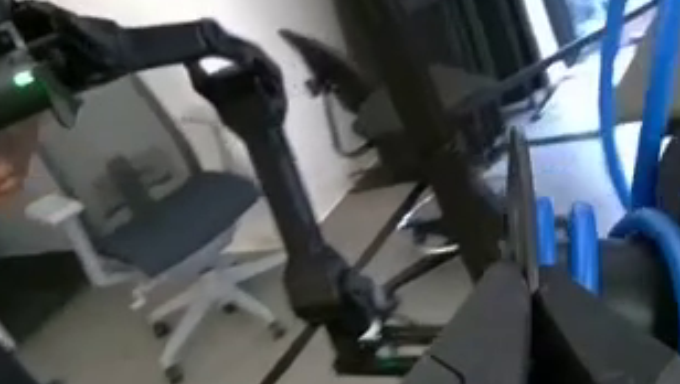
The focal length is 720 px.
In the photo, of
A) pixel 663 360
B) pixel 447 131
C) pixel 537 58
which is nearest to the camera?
pixel 663 360

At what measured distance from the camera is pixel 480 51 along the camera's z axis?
3.025m

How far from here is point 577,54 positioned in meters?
3.314

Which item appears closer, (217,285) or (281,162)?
(281,162)

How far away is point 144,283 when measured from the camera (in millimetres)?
2599

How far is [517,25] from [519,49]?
11.0cm

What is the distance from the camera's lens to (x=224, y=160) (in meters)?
2.938

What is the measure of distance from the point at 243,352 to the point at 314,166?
1.098 m

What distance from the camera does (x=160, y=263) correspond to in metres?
2.491

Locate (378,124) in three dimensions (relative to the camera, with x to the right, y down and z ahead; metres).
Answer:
(0.127, -0.208, 2.205)

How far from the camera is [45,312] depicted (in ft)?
12.593

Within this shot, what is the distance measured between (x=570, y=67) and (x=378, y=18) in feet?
9.903

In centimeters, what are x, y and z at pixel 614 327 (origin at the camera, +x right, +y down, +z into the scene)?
(3.1, 1.5, 7.6)

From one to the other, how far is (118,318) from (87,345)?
0.161m

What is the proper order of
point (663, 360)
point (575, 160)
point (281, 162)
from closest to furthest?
point (663, 360) < point (281, 162) < point (575, 160)

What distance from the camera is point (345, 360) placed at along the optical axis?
94.4cm

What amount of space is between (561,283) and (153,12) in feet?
9.495

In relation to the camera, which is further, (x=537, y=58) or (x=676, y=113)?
(x=537, y=58)

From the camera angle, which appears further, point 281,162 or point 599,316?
point 281,162

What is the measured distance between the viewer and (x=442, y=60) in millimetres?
2948

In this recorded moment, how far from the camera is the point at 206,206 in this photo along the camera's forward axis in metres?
2.731

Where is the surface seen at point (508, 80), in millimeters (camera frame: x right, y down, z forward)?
(753, -495, 3077)

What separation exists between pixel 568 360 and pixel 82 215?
2.675m
